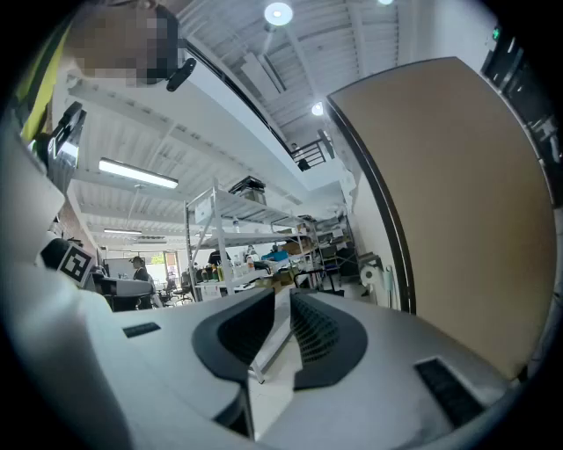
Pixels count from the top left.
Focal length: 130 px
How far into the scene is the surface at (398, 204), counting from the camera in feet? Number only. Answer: 1.3
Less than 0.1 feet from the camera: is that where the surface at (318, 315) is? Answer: no
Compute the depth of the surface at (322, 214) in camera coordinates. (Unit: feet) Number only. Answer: 13.3
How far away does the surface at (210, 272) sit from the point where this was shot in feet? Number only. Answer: 4.1
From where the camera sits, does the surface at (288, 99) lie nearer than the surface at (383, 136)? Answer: no
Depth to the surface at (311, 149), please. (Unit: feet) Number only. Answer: 11.3
